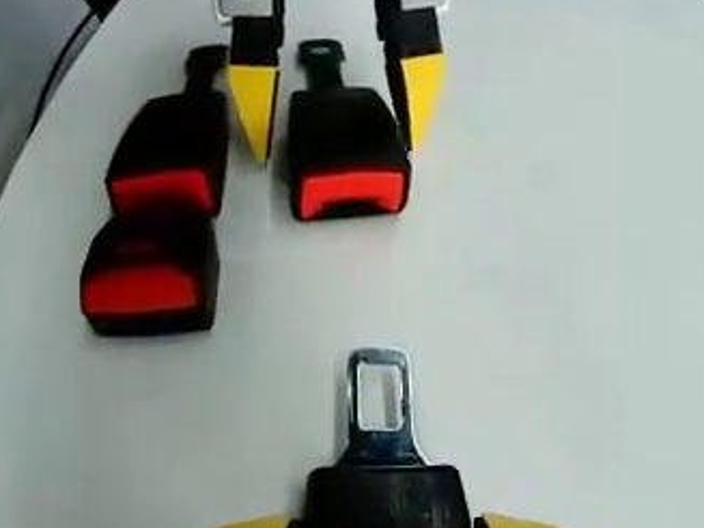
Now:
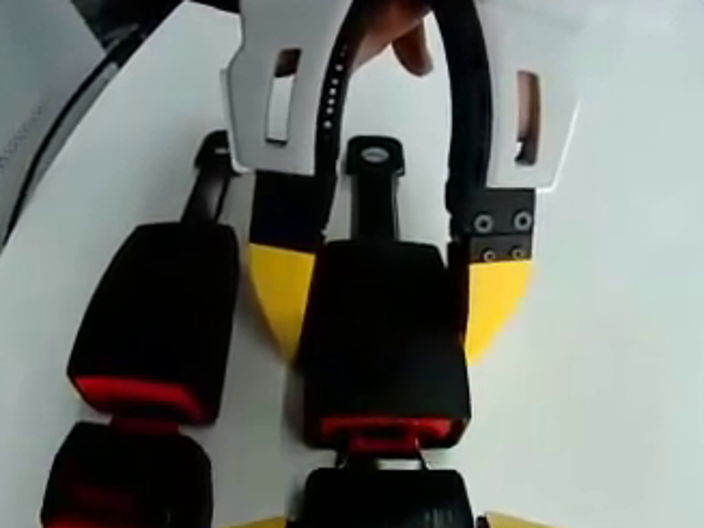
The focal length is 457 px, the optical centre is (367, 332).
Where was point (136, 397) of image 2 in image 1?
[159, 189]
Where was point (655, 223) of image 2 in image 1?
[556, 88]
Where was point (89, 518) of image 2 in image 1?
[124, 264]
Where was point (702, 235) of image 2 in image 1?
[602, 98]
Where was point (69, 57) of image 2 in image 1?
[59, 14]
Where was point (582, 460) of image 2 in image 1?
[508, 230]
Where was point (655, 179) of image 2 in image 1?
[556, 61]
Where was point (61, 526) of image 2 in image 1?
[98, 280]
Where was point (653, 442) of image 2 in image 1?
[569, 225]
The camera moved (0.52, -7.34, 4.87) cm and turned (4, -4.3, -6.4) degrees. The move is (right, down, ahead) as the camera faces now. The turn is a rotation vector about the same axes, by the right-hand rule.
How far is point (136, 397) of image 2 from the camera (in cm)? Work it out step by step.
In image 1: (159, 189)
Lens distortion: too large to triangulate
Depth ≈ 12.5 cm
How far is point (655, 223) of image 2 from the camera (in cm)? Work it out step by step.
In image 1: (556, 88)
Lens distortion: too large to triangulate
Depth ≈ 22.2 cm
